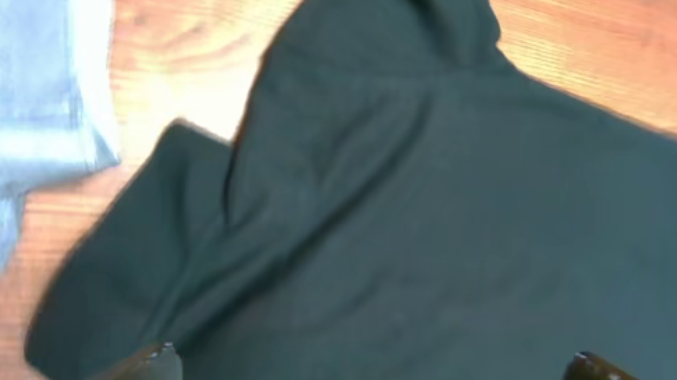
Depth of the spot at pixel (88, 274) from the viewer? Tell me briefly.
26.8cm or so.
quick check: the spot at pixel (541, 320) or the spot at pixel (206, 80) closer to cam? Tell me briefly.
The spot at pixel (206, 80) is in front.
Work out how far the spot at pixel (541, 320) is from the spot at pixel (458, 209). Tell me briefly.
Roughly 12.2cm in a straight line.
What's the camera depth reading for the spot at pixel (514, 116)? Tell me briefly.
I'd estimate 38.5cm.
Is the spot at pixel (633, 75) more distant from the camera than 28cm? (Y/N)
Y
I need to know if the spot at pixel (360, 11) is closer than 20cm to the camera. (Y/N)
N
